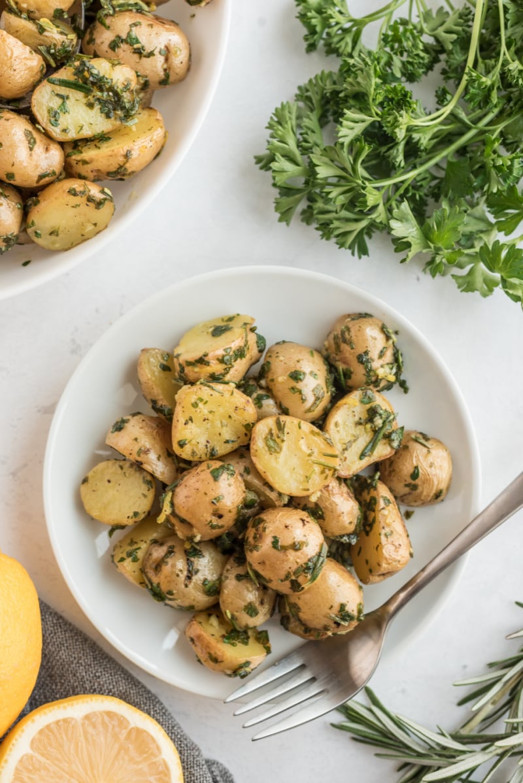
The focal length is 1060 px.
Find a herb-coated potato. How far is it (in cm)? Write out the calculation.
Location: (142, 46)
Edges: (89, 27), (189, 63)
Span in the image = sqrt((189 - 89)^2 + (63 - 27)^2) = 106 px
Actual span: about 4.4 cm
Distance from the camera = focal length * actual span / span in the image = 1060 * 4.4 / 106 = 44.0 cm
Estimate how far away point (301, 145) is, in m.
0.497
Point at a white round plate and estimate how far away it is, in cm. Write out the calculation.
Location: (122, 395)
Edges: (53, 542), (438, 357)
Span in the image = sqrt((438 - 53)^2 + (542 - 357)^2) = 427 px
Actual span: about 20.2 cm
Distance from the camera = focal length * actual span / span in the image = 1060 * 20.2 / 427 = 50.1 cm
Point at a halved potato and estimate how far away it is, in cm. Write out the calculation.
Location: (118, 149)
Edges: (67, 171), (165, 129)
Span in the image = sqrt((165 - 67)^2 + (171 - 129)^2) = 107 px
Actual span: about 4.4 cm
Distance from the camera = focal length * actual span / span in the image = 1060 * 4.4 / 107 = 43.6 cm
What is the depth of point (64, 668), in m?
0.509
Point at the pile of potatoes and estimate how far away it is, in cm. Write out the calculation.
Location: (265, 482)
Edges: (165, 601), (391, 332)
Span in the image = sqrt((391 - 165)^2 + (601 - 332)^2) = 351 px
Actual span: about 15.7 cm
Distance from the camera = focal length * actual span / span in the image = 1060 * 15.7 / 351 = 47.4 cm
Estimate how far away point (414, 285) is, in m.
0.530
